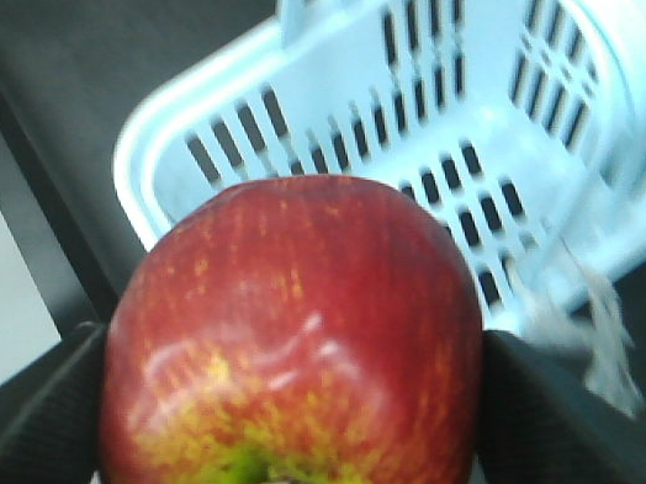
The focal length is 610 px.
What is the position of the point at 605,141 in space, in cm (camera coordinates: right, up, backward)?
(11.5, 4.1, -25.5)

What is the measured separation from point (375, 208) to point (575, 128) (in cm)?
34.5

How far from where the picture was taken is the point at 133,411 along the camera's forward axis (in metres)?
0.09

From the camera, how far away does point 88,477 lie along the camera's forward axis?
3.55 inches

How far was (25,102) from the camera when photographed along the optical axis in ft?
1.70

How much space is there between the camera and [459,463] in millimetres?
77

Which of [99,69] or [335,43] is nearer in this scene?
[335,43]

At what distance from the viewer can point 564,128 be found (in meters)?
0.40

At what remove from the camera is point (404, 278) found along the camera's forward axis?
0.10 m

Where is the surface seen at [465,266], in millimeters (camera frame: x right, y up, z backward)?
(26, -4, -115)

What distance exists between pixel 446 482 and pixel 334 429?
0.02 metres

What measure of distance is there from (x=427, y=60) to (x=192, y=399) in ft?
1.09

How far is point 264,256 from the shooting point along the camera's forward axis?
9.5 cm

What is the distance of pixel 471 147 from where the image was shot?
1.431 ft

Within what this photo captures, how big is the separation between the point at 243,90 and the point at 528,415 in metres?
0.25

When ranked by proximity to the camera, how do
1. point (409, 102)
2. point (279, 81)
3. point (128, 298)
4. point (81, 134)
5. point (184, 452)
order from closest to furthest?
point (184, 452)
point (128, 298)
point (279, 81)
point (409, 102)
point (81, 134)

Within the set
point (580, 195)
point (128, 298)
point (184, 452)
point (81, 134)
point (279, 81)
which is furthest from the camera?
point (81, 134)

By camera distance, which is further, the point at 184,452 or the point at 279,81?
the point at 279,81

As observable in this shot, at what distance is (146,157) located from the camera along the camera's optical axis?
28.8cm

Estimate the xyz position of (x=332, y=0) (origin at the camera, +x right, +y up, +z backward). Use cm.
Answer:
(0.5, 12.2, -30.6)

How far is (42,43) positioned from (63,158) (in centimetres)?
14.1

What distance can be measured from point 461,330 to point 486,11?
311 millimetres
